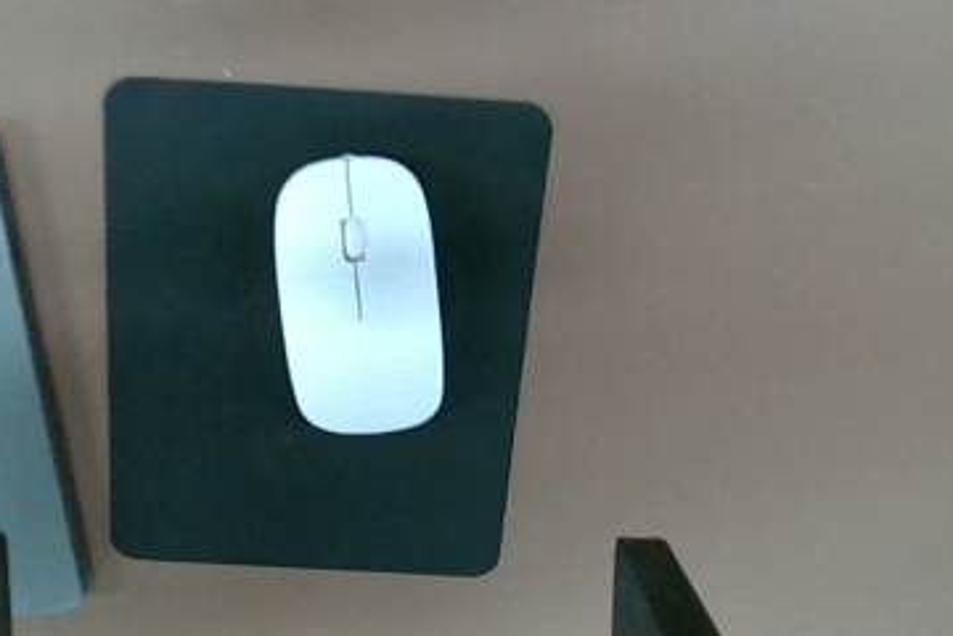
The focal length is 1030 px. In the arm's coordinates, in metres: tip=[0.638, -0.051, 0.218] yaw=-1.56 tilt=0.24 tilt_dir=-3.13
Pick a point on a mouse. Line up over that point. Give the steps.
Mouse: pixel (350, 229)
Going straight down, the gripper lands at: (349, 146)
Offset right in the image: about 0.000 m
Offset up in the image: about -0.025 m
Image right, in the arm's axes = (cos(yaw), sin(yaw)) = (cos(-1.56), sin(-1.56)) = (0.011, -1.000)
Image up, in the arm's axes = (-sin(yaw), cos(yaw)) = (1.000, 0.011)
Move = offset right * image right + offset up * image up = 0.000 * (0.011, -1.000) + (-0.025) * (1.000, 0.011) = (-0.025, 0.000) m
Target = tip + move = (0.638, -0.051) + (-0.025, 0.000) = (0.613, -0.051) m
Distance to move = sqrt((-0.025)^2 + 0.000^2) = 0.025 m
Lined up already (within 0.02 m)? 0.025 >= 0.02, so no
